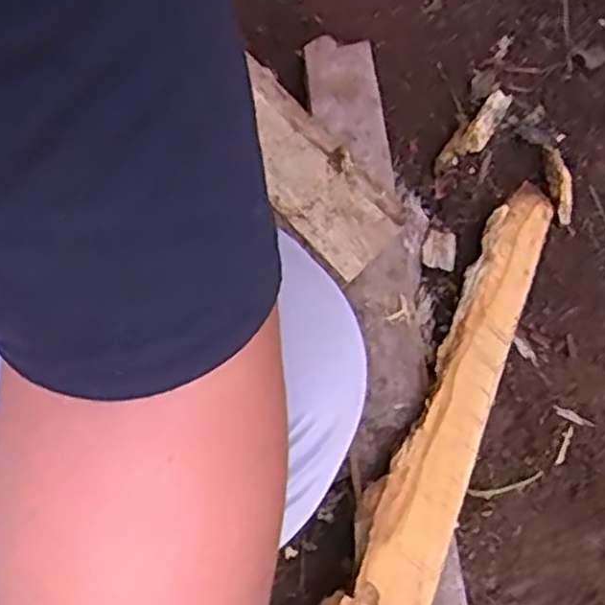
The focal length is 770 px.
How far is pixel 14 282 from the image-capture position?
21.0 centimetres

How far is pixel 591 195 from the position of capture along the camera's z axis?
68.1cm

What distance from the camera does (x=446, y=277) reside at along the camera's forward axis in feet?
2.032

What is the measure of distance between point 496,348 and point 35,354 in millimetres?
399

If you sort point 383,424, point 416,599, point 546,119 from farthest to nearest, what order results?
point 546,119
point 383,424
point 416,599

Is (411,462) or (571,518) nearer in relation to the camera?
(411,462)

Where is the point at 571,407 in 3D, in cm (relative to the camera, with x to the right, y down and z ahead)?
(20.6, 8.1, 58.8)

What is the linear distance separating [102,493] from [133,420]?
0.026 metres

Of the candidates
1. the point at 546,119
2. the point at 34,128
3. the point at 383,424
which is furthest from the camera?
the point at 546,119

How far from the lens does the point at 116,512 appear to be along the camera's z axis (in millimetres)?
237

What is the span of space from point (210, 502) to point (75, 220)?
10.2cm

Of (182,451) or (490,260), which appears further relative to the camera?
(490,260)

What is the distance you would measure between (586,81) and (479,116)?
0.138m

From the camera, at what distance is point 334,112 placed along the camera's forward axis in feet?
2.100

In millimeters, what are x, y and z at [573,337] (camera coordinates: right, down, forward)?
(218, 28, 615)

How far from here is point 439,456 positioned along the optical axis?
50.1 centimetres

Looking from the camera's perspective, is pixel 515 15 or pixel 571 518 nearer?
pixel 571 518

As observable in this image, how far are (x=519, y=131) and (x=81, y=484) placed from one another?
572 millimetres

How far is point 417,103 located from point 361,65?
0.070m

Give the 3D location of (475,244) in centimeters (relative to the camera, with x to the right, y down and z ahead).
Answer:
(14.1, -4.8, 62.5)

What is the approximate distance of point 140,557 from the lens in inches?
9.31

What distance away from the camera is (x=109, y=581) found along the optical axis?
9.39 inches

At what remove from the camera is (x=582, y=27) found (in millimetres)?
760
